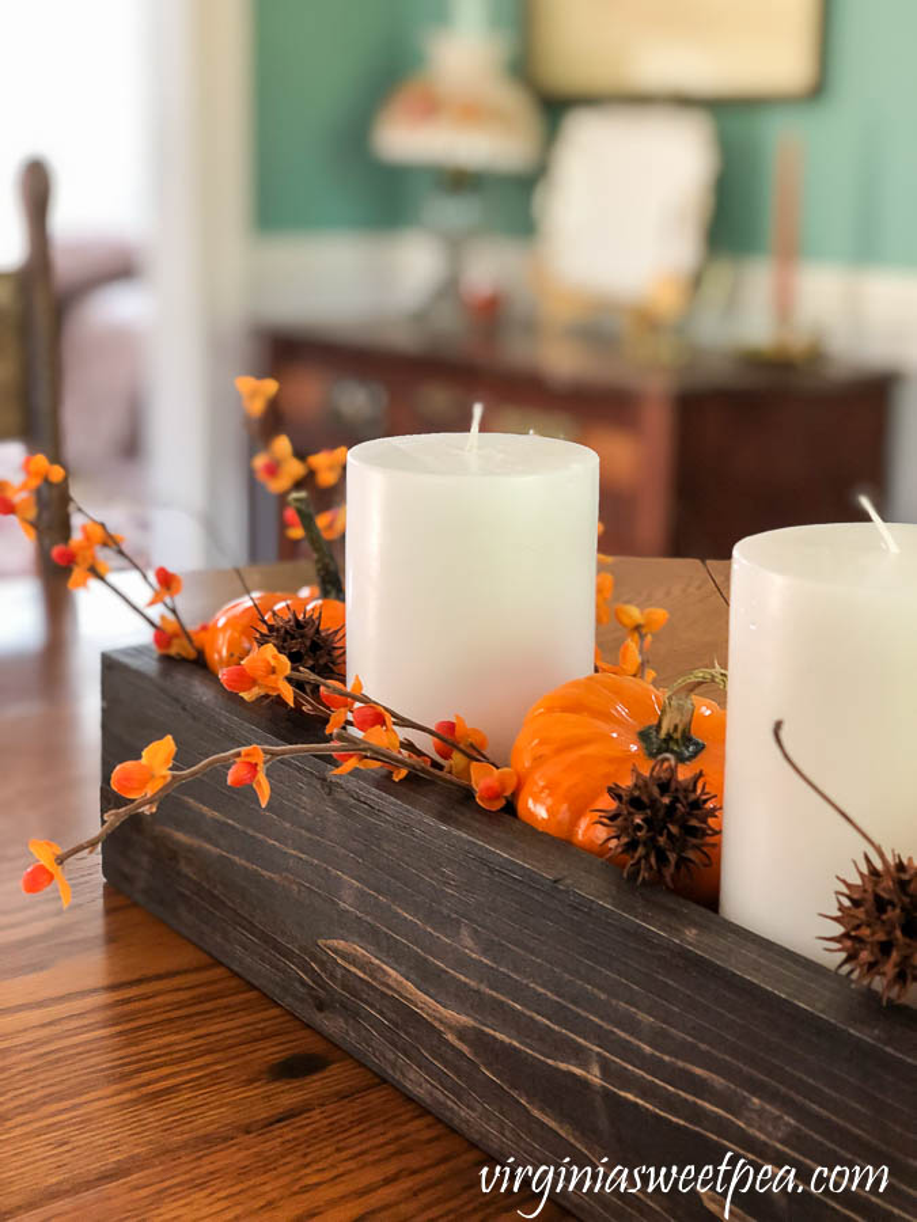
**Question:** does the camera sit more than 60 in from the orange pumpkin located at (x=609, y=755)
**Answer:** No

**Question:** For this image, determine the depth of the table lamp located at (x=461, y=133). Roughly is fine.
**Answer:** It's about 318 cm away.

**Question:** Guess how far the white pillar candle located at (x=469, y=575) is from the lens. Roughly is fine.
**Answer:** I'd say 74 cm.

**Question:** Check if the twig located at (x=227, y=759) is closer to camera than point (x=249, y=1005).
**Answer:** Yes

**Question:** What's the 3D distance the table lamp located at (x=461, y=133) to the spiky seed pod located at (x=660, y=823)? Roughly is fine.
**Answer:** Around 260 cm, point to point.

